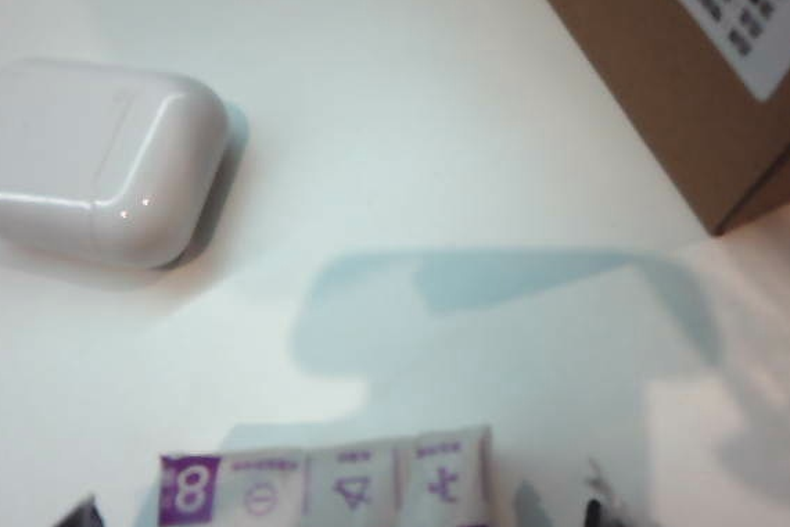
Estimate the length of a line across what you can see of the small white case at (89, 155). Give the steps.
True span ≈ 4.1 cm
Edges: (76, 259), (101, 65)
Span in the image = √((101 - 76)² + (259 - 65)²) = 196 px
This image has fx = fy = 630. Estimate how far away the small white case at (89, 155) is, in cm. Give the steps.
Distance = focal length · true span / span in the image = 630 · 4.1 / 196 = 13.2 cm
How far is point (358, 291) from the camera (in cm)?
13.2
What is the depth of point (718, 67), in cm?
10.5
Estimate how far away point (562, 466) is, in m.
0.12
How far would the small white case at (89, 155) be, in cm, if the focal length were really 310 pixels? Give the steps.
Distance = focal length · true span / span in the image = 310 · 4.1 / 196 = 6.5 cm
